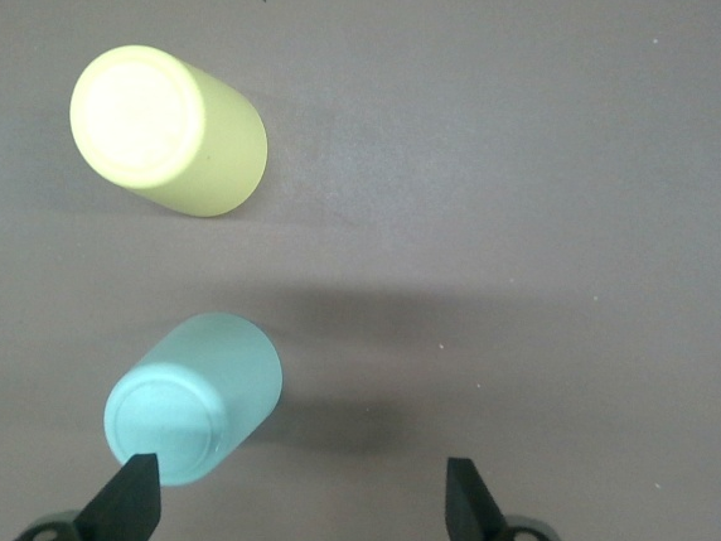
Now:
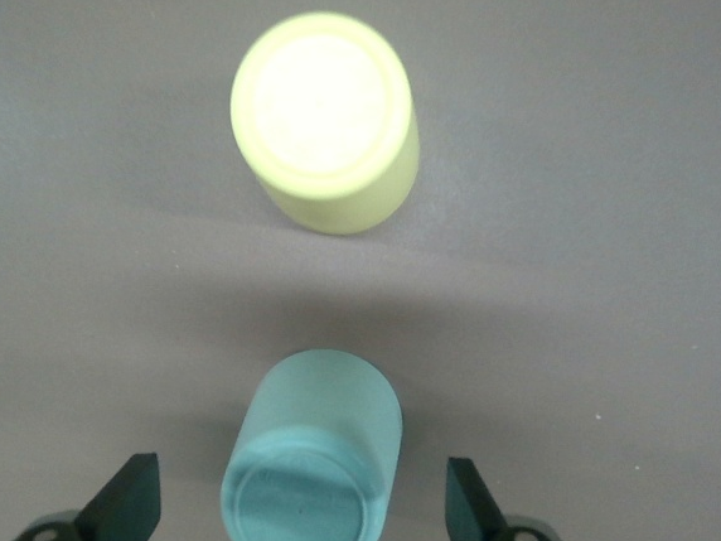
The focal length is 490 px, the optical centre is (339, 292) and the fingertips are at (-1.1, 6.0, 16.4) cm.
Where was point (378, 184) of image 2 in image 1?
[194, 172]
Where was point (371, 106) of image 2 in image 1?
[171, 113]
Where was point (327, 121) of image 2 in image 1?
[140, 128]
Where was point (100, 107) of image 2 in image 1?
[3, 130]
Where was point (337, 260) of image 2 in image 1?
[212, 237]
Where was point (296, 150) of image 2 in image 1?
[121, 152]
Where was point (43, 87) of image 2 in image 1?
out of view
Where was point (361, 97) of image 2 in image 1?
[163, 107]
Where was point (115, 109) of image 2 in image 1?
[15, 130]
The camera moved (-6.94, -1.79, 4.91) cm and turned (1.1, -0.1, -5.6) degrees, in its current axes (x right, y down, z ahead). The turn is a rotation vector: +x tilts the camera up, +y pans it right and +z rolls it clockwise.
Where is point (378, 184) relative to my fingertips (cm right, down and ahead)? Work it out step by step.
Same point in image 1: (194, 172)
Lens distortion: small
With the camera's turn undone = (194, 172) rotated by (-1.1, 0.1, 5.6) degrees = (207, 169)
Parallax in x = 207 - 378 = -171 px
Pixels from centre = 207 - 339 = -132 px
Depth = (focal length * move right - pixels from centre * move ahead) / parallax = (490 * (-6.94) - (-132) * 4.91) / (-171) = (-3400.6 - (-648.12)) / (-171) = -2752.48 / (-171) = 16.1 cm
Right of the camera = (x - centre x) * depth / focal length = (378 - 339) * 16.1 / 490 = 1.3 cm
Down from the camera = (y - centre y) * depth / focal length = (184 - 292) * 16.1 / 490 = -3.5 cm
From the fingertips = (right, down, depth) - fingertips = (1.3, -3.5, 16.1) - (-1.1, 6.0, 16.4) = (2.4, -9.5, -0.3) cm
Is that point where the fingertips would close? no
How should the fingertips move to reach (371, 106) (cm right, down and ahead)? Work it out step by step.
Same point in image 1: (171, 113)
Lens distortion: small
With the camera's turn undone = (171, 113) rotated by (-1.1, 0.1, 5.6) degrees = (191, 108)
Parallax in x = 191 - 371 = -180 px
Pixels from centre = 191 - 339 = -148 px
Depth = (focal length * move right - pixels from centre * move ahead) / parallax = (490 * (-6.94) - (-148) * 4.91) / (-180) = (-3400.6 - (-726.68)) / (-180) = -2673.92 / (-180) = 14.9 cm
Right of the camera = (x - centre x) * depth / focal length = (371 - 339) * 14.9 / 490 = 1.0 cm
Down from the camera = (y - centre y) * depth / focal length = (106 - 292) * 14.9 / 490 = -5.7 cm
From the fingertips = (right, down, depth) - fingertips = (1.0, -5.7, 14.9) - (-1.1, 6.0, 16.4) = (2.1, -11.7, -1.5) cm
Is that point where the fingertips would close? no
